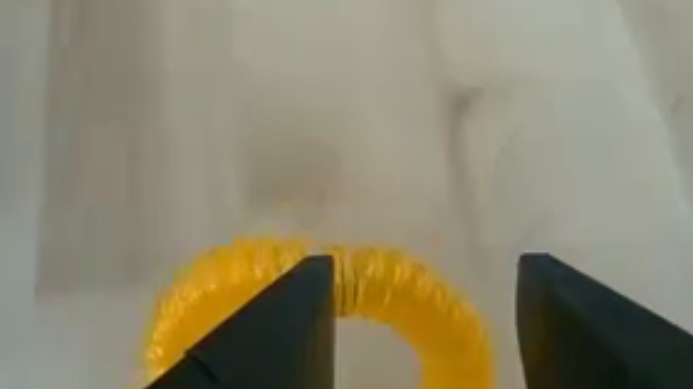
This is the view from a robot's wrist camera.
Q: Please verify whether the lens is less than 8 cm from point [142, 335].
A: no
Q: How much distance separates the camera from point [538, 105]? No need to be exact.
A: 17 cm
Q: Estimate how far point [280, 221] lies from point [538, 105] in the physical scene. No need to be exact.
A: 6 cm
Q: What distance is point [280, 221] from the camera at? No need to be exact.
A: 16 cm
